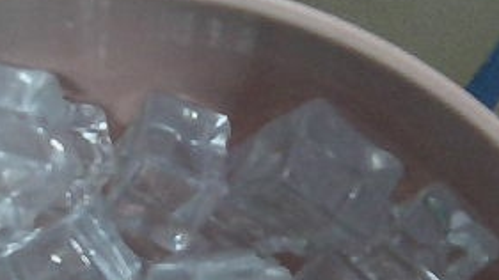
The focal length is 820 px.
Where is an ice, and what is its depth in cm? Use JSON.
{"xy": [167, 183], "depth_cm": 16.3}
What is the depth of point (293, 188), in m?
0.159
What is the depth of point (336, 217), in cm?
16.1
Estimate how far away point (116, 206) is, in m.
0.166
